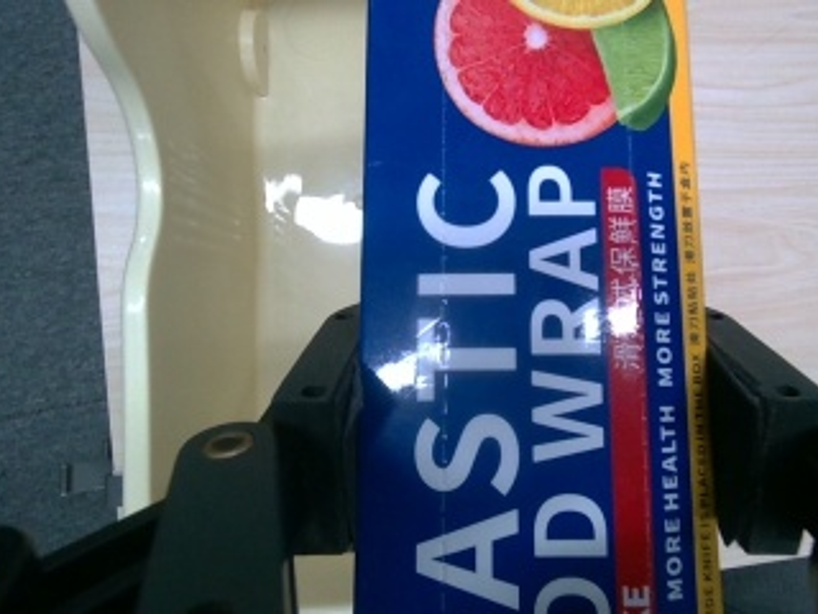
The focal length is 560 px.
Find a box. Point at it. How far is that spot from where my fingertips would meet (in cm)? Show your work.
Where the fingertips would meet: at (515, 344), depth ≈ 11.4 cm
Box: at (527, 318), depth ≈ 8.4 cm
Forward = object depth − fingertip depth = 8.4 − 11.4 = -3.0 cm
Right of the fingertips ≈ -0.1 cm
Down from the fingertips ≈ -0.6 cm
Distance = √(forward² + right² + down²) = √((-3.0)² + (-0.1)² + (-0.6)²) = 3.1 cm
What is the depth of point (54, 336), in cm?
93.7
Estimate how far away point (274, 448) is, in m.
0.066
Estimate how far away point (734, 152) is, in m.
0.422
